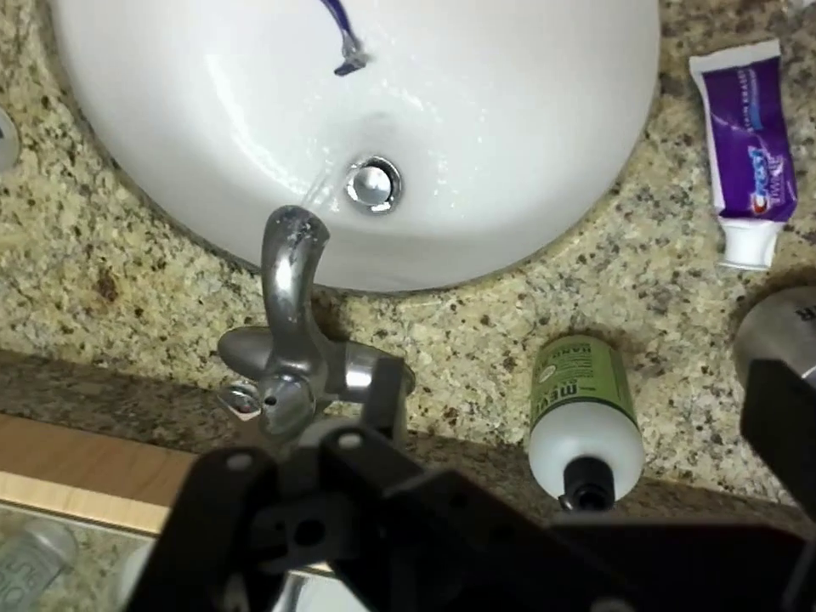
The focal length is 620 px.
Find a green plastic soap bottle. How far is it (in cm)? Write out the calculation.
Location: (584, 413)
Opposite edges: (525, 437), (634, 410)
Span in pixels = √((634 - 525)² + (437 - 410)²) = 112 px
Physical span ≈ 6.6 cm
Depth = focal length × physical span / span in pixels = 620 × 6.6 / 112 = 36.5 cm
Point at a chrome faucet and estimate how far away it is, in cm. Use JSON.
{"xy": [287, 280], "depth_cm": 39.0}
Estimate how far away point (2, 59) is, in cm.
43.5
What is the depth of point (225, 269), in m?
0.473
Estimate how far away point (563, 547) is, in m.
0.080
